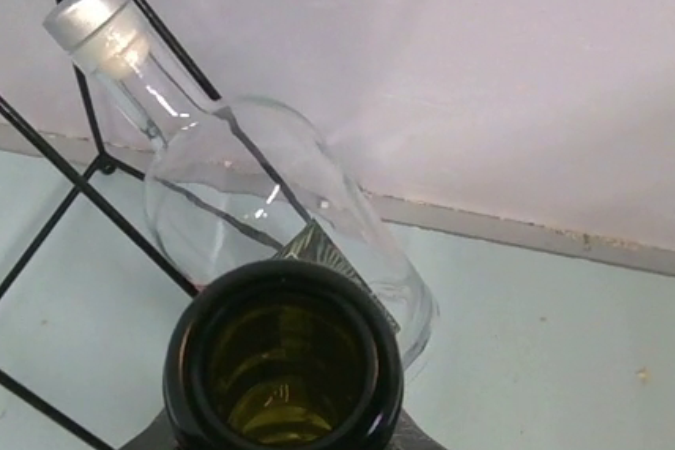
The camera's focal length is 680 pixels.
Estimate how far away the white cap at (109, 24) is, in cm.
26.4
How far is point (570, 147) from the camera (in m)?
0.423
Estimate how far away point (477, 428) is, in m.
0.416
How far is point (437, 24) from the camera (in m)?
0.353
